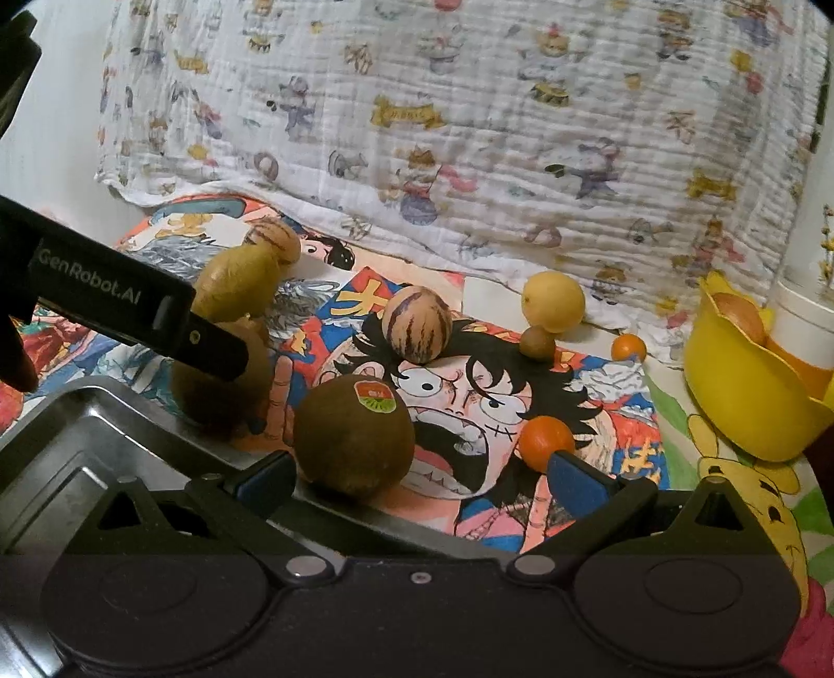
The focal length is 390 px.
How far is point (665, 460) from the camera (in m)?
0.200
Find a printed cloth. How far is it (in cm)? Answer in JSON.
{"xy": [469, 131], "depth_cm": 32.0}
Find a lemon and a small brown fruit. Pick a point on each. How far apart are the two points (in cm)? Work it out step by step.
Lemon: pixel (554, 301), depth ≈ 32.1 cm
Small brown fruit: pixel (537, 343), depth ≈ 29.6 cm
Difference across the image ≈ 4.4 cm
Depth difference = 32.1 - 29.6 = 2.5 cm
Distance = √(difference across the image² + depth difference²) = √(4.4² + 2.5²) = 5.1 cm
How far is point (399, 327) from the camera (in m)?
0.258
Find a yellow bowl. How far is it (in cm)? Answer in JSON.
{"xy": [740, 402], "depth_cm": 23.9}
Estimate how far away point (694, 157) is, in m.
0.264
